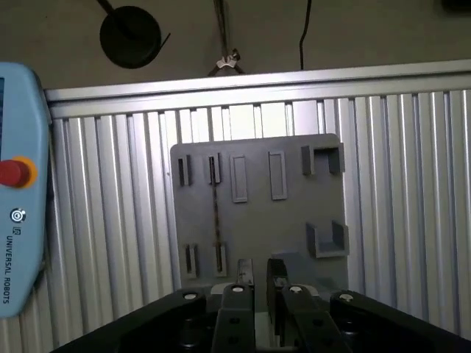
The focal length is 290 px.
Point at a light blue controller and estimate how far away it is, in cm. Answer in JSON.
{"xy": [25, 119], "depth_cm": 32.4}
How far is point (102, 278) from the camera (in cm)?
36.5
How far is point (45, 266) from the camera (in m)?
0.365
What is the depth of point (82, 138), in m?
0.359
